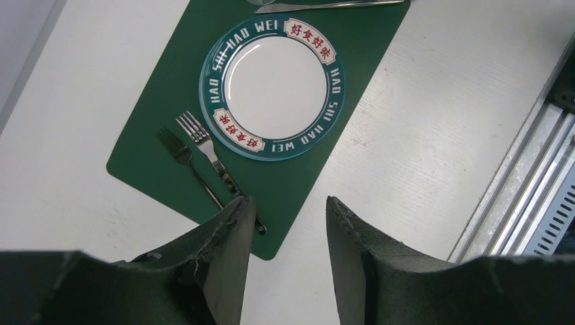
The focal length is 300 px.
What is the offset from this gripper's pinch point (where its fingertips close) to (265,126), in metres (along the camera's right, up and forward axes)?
(-0.036, 0.076, 0.278)

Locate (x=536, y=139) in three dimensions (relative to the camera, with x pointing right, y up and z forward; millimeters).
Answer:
(357, 38, 423)

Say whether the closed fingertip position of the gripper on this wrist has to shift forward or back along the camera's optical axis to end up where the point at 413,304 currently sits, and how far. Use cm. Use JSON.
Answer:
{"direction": "back", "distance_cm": 9.9}

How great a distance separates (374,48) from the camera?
42.5cm

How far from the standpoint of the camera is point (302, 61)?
1.384 ft

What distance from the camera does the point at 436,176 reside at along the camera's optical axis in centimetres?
43.1

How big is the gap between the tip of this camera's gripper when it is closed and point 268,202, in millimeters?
292

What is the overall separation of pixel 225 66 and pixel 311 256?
1.009ft

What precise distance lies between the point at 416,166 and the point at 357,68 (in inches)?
6.56

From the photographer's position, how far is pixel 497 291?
31 mm

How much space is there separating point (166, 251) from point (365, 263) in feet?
0.17

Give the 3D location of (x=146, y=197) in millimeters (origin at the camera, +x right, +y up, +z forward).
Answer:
(-219, -48, 444)

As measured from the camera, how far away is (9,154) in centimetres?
44.8

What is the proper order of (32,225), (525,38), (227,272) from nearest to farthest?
(227,272) → (525,38) → (32,225)

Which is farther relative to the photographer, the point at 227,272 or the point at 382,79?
the point at 382,79

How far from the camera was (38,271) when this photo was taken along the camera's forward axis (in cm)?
3.2

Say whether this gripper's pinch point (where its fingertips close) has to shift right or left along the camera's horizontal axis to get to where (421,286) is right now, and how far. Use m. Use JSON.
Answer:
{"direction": "right", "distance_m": 0.022}

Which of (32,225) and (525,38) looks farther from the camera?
(32,225)

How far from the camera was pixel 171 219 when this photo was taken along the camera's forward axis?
44.4 centimetres

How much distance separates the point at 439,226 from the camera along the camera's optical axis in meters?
0.43

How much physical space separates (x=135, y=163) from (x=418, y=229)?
434 millimetres

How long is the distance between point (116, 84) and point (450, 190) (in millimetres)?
521

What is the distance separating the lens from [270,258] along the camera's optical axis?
441 millimetres

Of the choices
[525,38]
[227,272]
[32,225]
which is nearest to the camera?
[227,272]

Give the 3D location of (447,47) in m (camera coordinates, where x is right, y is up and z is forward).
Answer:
(0.225, 0.171, 0.422)

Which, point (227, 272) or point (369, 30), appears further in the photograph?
point (369, 30)

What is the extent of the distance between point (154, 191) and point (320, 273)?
279 mm
